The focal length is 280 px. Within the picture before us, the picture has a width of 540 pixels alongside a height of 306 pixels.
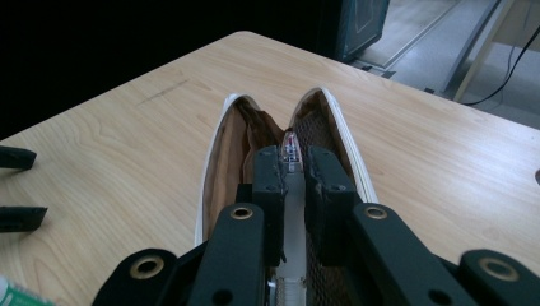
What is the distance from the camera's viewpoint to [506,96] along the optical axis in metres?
1.430

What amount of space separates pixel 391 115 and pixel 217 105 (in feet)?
0.785

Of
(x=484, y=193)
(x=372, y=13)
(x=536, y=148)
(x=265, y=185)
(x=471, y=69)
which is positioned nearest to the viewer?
(x=265, y=185)

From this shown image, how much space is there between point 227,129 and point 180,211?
0.390 feet

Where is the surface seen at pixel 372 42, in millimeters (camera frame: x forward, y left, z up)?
(1765, -661, 704)

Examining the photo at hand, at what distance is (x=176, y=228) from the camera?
26.1 cm

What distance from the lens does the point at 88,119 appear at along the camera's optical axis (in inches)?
15.11

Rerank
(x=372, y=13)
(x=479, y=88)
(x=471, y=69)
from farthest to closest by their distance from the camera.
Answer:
(x=372, y=13)
(x=479, y=88)
(x=471, y=69)

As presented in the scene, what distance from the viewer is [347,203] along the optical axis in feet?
0.242

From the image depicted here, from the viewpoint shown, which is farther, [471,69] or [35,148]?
[471,69]

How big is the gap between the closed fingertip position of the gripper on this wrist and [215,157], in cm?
8.0

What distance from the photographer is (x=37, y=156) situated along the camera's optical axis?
33.7 cm

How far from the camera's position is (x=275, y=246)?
0.261ft

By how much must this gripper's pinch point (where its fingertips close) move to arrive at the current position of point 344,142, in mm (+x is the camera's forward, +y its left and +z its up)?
(61, -38, 13)

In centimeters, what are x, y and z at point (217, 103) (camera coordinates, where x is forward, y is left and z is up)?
(39.8, 7.5, 7.0)

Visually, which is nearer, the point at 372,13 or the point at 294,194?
the point at 294,194

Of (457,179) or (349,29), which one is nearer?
(457,179)

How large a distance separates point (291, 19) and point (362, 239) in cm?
135.0

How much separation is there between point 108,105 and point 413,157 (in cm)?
41.8

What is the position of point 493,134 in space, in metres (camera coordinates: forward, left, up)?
(0.334, -0.273, 0.022)

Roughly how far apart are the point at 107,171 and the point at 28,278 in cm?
11.9

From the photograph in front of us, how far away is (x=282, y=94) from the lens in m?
0.408

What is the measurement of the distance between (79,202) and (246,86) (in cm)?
26.4

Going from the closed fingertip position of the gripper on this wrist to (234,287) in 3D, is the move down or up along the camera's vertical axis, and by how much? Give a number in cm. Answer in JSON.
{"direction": "down", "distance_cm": 1.7}

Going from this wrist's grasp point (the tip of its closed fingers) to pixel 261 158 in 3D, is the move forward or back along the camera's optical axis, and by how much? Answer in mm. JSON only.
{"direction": "back", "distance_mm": 19}

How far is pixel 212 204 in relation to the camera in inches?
6.12

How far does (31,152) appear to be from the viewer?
316 millimetres
